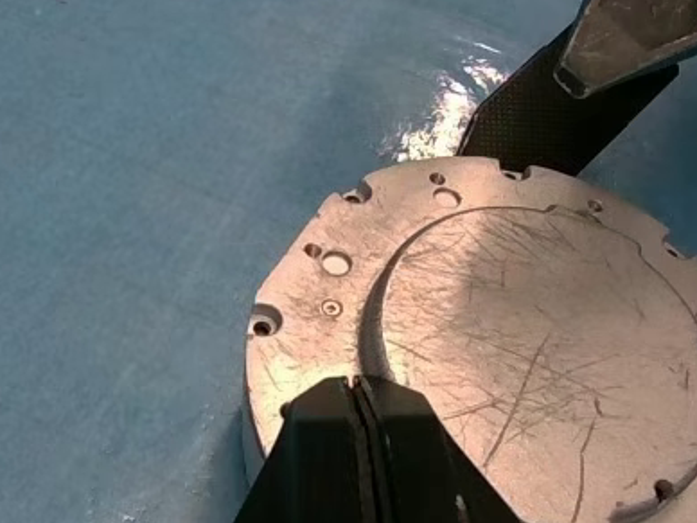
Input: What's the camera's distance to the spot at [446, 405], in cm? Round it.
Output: 10
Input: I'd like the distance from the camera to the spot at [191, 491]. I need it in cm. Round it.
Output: 13
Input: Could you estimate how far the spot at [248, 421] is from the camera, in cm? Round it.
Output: 11
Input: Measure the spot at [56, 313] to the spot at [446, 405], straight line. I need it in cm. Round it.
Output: 9
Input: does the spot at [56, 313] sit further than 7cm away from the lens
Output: yes
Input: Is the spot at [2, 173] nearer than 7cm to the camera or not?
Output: no
